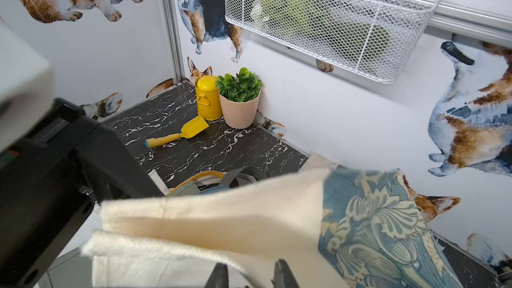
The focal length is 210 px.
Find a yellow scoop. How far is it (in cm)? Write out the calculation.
Location: (196, 125)
Opposite edges: (148, 147), (205, 121)
Size in the image = sqrt((205 - 148)**2 + (147 - 121)**2) = 63 px
Real size ~ 19.3 cm
Distance from the camera = focal length * real size / size in the image = 210 * 19.3 / 63 = 64.3 cm
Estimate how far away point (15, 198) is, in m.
0.091
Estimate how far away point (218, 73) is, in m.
0.799
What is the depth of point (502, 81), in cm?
36.4
